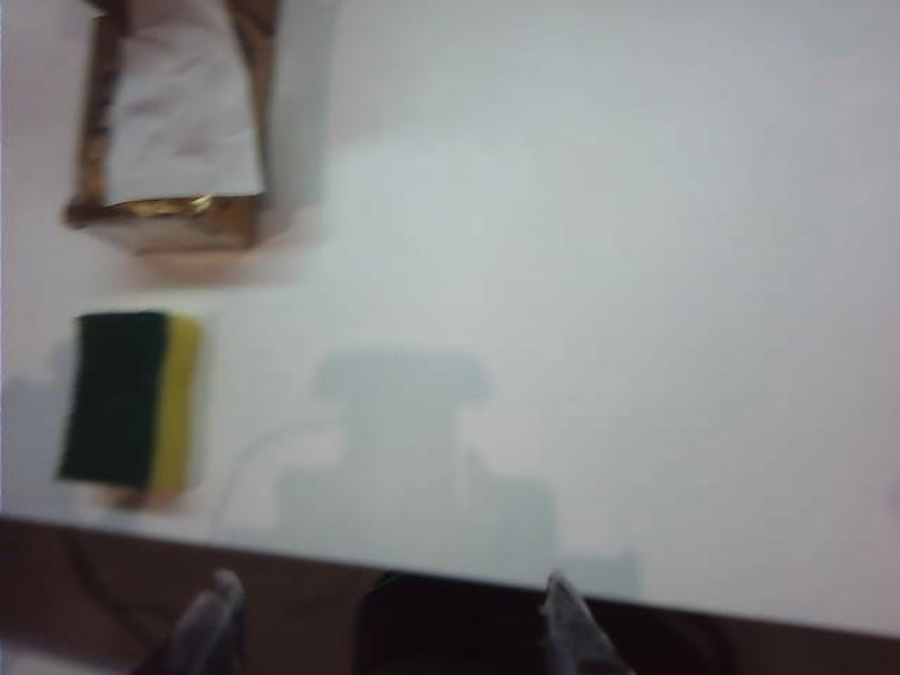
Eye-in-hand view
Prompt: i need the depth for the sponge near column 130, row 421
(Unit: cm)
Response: 36

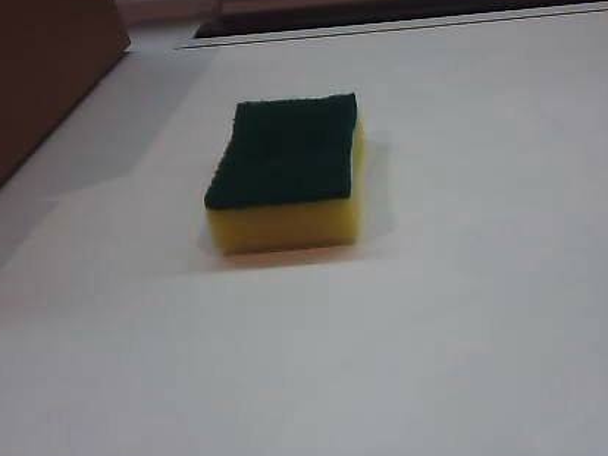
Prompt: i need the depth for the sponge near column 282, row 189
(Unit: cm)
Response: 31

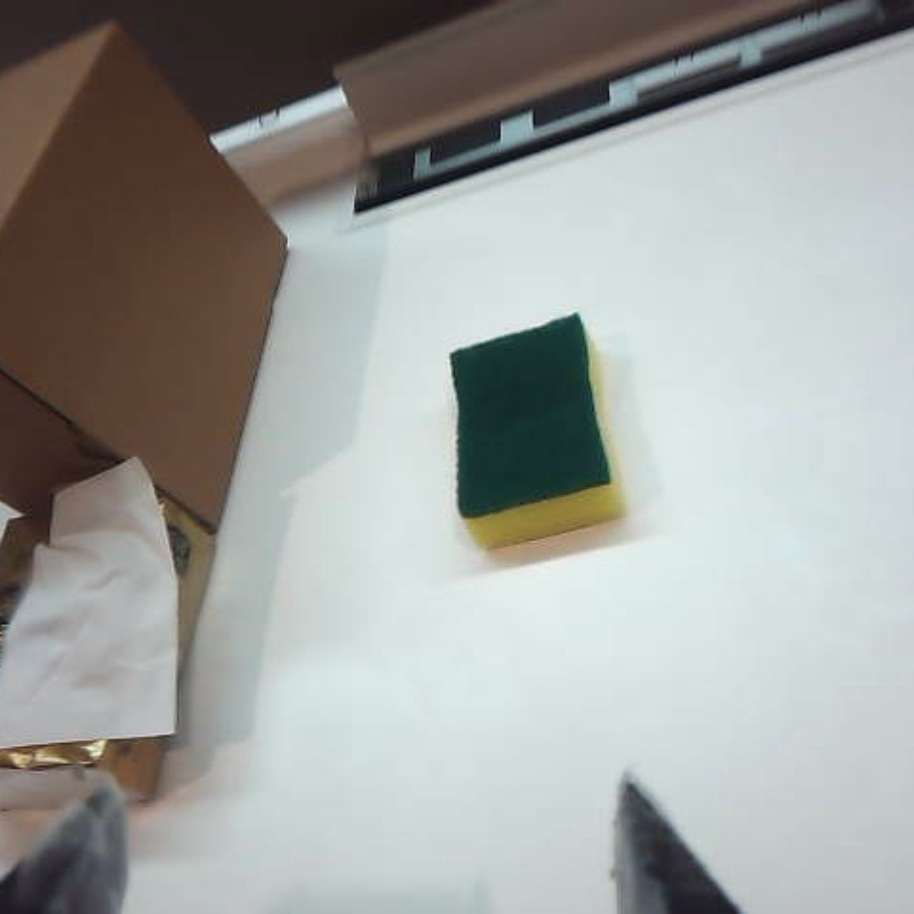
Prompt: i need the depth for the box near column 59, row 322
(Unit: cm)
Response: 40

